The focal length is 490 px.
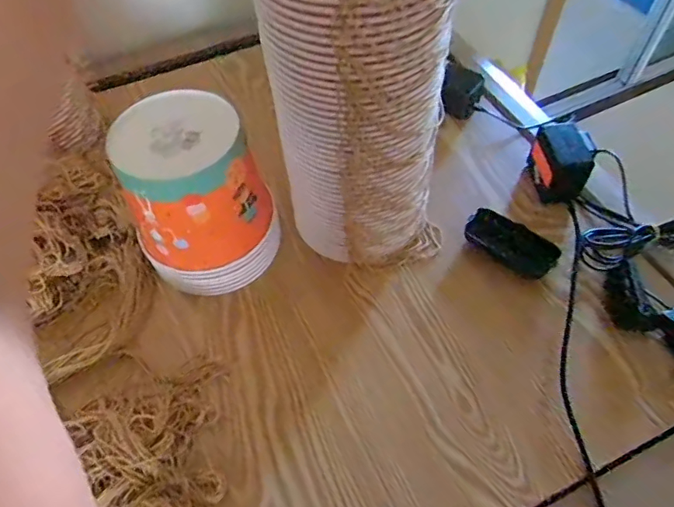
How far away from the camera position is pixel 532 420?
497mm

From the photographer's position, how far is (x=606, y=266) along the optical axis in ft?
1.882

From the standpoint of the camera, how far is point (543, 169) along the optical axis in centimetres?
63.9

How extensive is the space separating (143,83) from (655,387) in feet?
2.740

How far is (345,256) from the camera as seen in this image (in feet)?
2.004

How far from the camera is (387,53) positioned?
1.203 feet

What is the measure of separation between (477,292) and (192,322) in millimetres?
335

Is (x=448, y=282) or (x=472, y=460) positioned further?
(x=448, y=282)

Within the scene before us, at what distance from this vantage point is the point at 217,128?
495mm

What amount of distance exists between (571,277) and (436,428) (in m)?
0.243

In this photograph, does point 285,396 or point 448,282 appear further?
point 448,282

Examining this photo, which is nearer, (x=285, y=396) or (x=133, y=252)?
(x=285, y=396)

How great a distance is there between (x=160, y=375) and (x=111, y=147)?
9.52 inches

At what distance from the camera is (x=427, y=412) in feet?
1.668

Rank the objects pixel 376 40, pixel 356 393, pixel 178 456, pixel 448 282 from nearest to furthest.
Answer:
pixel 376 40, pixel 178 456, pixel 356 393, pixel 448 282

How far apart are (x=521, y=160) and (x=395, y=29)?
0.391 metres

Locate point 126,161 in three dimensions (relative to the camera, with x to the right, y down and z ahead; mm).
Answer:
(-200, -87, 466)

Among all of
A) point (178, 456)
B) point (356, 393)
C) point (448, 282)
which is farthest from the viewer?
point (448, 282)

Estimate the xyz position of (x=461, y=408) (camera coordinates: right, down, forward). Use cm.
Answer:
(13.0, 16.1, 51.0)

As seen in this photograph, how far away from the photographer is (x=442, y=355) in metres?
0.545

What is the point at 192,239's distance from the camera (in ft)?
1.687

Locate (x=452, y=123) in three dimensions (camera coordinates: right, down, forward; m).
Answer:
(0.173, -0.195, 0.734)

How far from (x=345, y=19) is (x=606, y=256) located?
17.02 inches
